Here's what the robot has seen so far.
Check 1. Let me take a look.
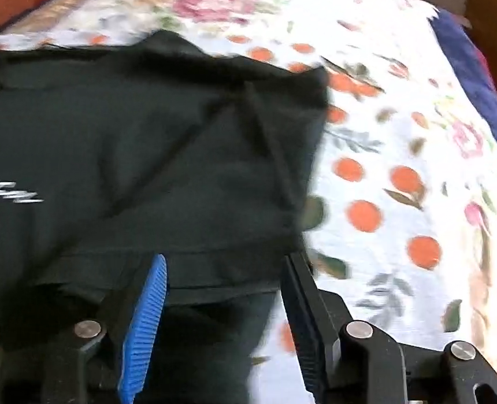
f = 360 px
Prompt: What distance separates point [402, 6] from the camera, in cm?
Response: 97.7 cm.

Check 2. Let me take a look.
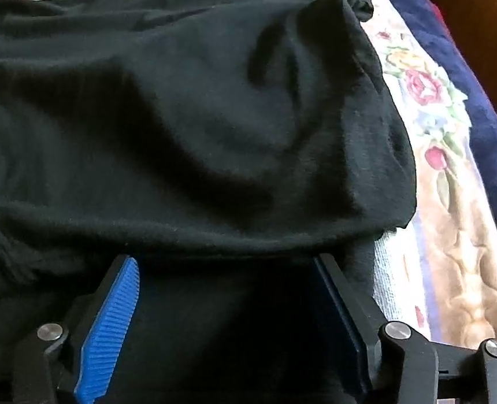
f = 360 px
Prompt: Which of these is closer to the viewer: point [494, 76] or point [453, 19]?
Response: Point [494, 76].

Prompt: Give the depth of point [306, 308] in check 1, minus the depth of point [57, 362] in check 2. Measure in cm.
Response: 2.3 cm.

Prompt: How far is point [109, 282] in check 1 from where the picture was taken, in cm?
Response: 13.5 cm.

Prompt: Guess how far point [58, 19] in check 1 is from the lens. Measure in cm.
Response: 83.7 cm.

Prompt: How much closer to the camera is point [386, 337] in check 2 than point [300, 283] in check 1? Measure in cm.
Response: 2.1 cm.

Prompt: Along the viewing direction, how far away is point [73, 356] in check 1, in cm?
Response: 6.3 cm.

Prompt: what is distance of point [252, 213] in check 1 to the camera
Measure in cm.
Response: 16.8 cm.

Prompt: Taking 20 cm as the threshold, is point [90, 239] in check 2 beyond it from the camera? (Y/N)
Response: N.

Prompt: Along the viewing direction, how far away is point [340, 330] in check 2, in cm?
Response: 8.8 cm.

